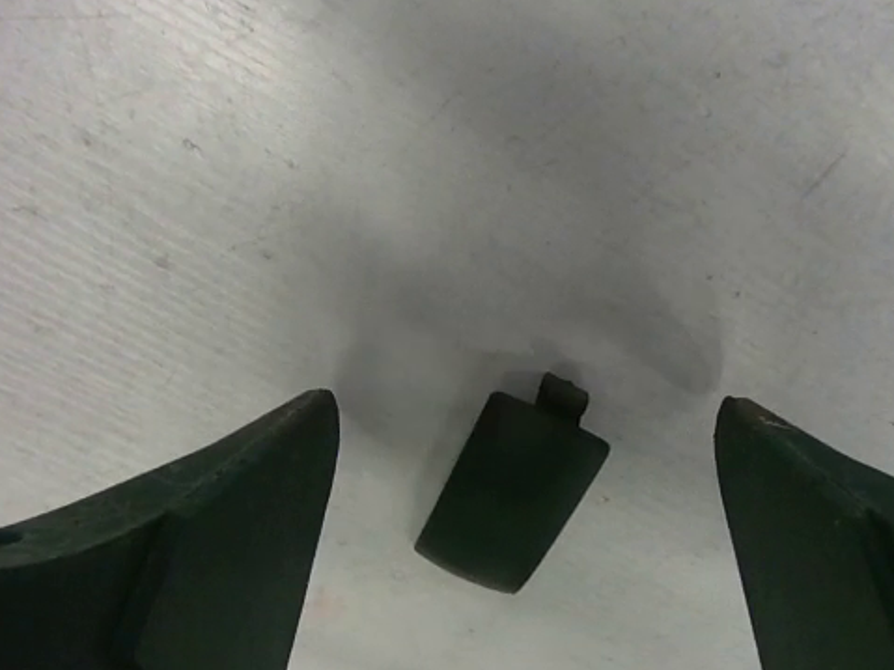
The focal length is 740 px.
> fingertips—the small black battery cover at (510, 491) distance? No need to be exact.
The distance from the fingertips to the small black battery cover is 2cm.
